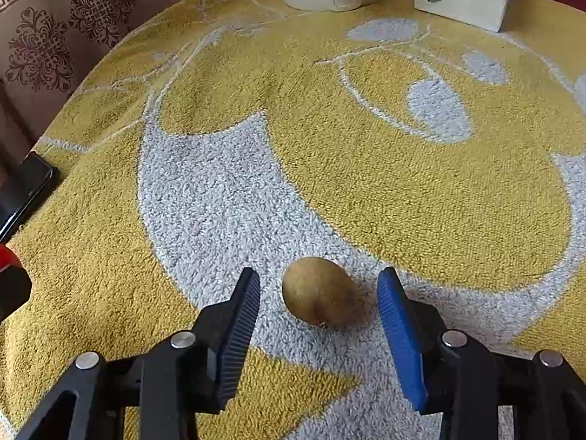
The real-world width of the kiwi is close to 0.027 meters.
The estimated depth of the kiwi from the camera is 0.115 meters.
